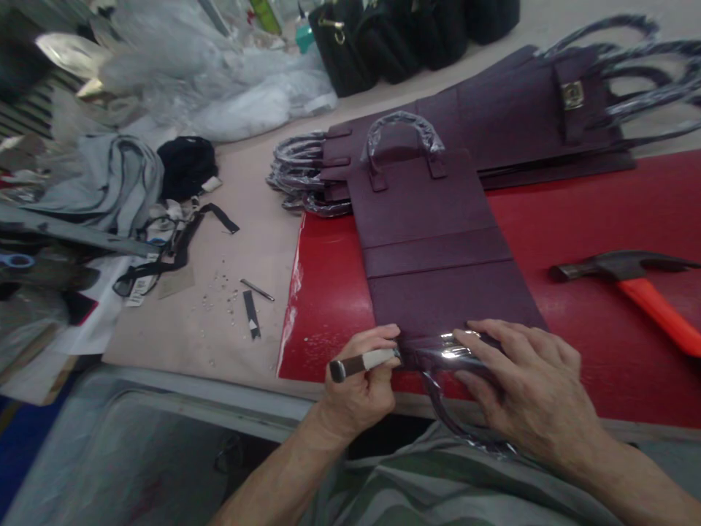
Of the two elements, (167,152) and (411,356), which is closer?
(411,356)

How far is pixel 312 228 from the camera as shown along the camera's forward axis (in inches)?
16.37

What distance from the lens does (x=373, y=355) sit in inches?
8.59

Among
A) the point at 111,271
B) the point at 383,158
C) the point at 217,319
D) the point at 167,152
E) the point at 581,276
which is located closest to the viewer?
the point at 581,276

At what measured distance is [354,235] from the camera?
38.3 centimetres

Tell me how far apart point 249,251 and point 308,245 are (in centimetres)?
15.5

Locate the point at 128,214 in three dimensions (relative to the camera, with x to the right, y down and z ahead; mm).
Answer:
(-509, -148, 515)

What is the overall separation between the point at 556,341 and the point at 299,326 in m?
0.300

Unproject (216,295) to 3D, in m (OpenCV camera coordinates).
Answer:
(-0.267, 0.085, 0.451)

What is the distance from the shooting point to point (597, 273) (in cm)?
25.1

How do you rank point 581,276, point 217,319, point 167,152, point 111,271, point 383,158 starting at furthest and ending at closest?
1. point 167,152
2. point 111,271
3. point 217,319
4. point 383,158
5. point 581,276

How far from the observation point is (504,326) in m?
0.243

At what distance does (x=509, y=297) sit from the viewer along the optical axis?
0.920 ft

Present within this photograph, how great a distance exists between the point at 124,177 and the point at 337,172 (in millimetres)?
498

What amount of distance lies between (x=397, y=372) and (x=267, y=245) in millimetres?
370

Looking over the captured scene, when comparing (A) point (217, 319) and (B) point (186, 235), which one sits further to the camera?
(B) point (186, 235)

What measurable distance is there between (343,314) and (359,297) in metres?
0.039

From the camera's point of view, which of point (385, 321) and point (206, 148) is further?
point (206, 148)

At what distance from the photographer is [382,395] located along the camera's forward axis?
0.739ft

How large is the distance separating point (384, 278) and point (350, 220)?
151mm

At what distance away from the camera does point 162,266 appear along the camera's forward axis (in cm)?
53.5

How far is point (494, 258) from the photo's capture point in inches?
11.87

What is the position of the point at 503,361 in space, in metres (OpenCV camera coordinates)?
(0.140, 0.120, 0.216)
